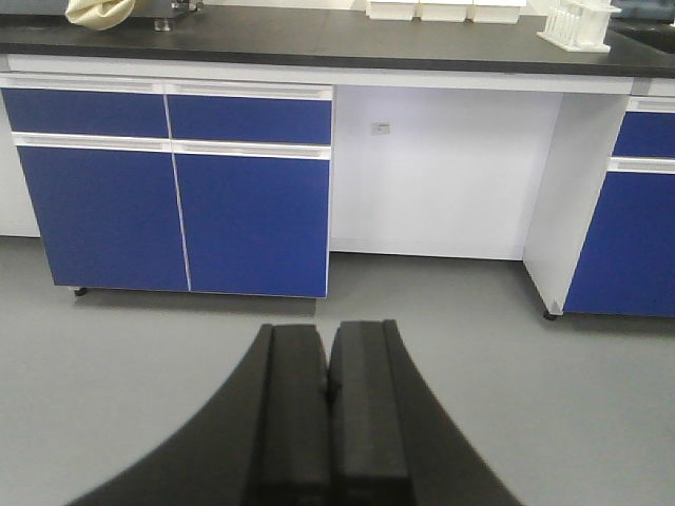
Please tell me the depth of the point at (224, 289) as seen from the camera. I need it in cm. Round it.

146 cm from the camera.

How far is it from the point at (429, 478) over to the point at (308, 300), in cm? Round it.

152 cm

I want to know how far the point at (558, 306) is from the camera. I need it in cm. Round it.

Its depth is about 147 cm.

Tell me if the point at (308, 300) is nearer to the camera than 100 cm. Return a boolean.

false

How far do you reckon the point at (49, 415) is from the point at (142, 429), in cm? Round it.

22 cm

